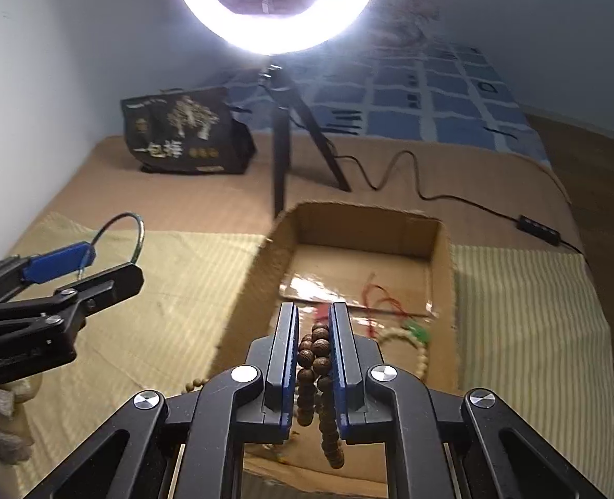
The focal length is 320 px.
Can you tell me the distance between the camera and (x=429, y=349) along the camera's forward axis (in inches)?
10.56

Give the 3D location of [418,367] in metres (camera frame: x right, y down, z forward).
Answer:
(0.099, 0.108, 0.262)

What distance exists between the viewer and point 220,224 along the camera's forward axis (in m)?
0.43

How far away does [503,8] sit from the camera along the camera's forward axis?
94.0cm

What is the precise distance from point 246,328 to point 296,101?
25.7 centimetres

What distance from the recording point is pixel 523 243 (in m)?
0.35

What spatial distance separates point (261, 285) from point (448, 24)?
59.28 inches

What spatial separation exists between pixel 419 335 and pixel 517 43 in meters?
1.58

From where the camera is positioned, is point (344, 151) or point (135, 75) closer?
point (344, 151)

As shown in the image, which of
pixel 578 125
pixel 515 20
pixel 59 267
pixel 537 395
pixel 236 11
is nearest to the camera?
pixel 59 267

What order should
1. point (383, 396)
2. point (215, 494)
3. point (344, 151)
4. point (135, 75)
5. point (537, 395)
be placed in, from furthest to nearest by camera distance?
point (135, 75) → point (344, 151) → point (537, 395) → point (383, 396) → point (215, 494)

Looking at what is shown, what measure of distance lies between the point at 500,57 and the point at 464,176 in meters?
1.26

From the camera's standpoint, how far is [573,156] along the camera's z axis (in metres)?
1.03

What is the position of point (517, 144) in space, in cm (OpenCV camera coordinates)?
(42.5, -20.6, 51.8)

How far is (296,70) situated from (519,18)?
3.737 ft

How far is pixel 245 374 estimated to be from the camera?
79mm

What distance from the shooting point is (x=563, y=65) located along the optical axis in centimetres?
100.3

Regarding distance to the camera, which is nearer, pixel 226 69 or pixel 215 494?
pixel 215 494

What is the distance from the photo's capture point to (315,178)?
47.8cm

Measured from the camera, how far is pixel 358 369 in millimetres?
82

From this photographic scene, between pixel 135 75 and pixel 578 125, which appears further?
pixel 578 125

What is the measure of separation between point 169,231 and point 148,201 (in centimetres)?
10.5

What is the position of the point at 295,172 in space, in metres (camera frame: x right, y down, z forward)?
(-0.018, -0.122, 0.495)
